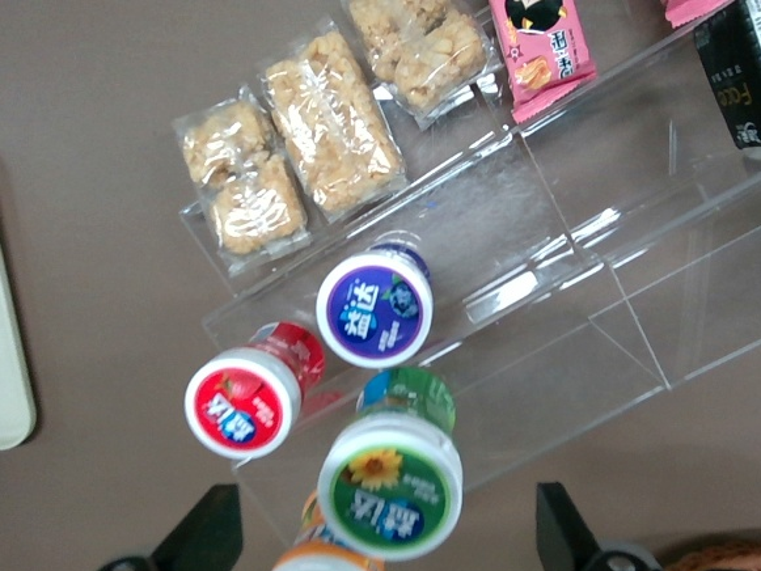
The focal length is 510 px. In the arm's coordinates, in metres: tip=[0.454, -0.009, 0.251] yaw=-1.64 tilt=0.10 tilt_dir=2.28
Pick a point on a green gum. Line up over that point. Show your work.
Green gum: at (390, 486)
Where the gripper would land: (404, 442)
Offset right in the image ≈ -0.006 m
Offset up in the image ≈ -0.016 m
Image right, in the arm's axes = (cos(yaw), sin(yaw)) = (cos(-1.64), sin(-1.64)) = (-0.069, -0.998)
Image up, in the arm's axes = (-sin(yaw), cos(yaw)) = (0.998, -0.069)
Move = offset right × image right + offset up × image up = -0.006 × (-0.069, -0.998) + (-0.016) × (0.998, -0.069) = (-0.016, 0.007) m
Target = tip + move = (0.454, -0.009) + (-0.016, 0.007) = (0.438, -0.002) m
Distance to move = √((-0.016)² + 0.007²) = 0.017 m
Lined up already (within 0.02 m)? 0.017 < 0.02, so yes
